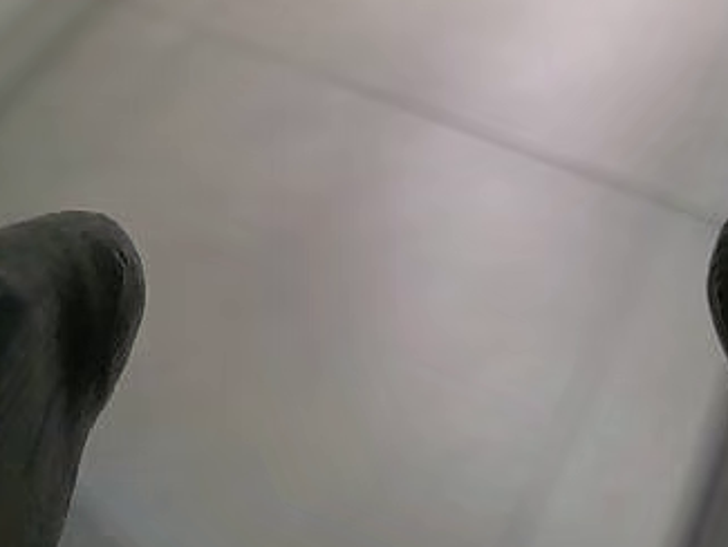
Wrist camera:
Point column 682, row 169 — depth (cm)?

85.5 centimetres

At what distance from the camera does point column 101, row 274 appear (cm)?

9.4 centimetres

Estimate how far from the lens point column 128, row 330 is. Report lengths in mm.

105 millimetres

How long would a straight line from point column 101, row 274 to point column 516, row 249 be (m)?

0.781 metres

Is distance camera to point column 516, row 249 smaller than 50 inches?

Yes

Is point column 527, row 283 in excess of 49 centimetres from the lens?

Yes

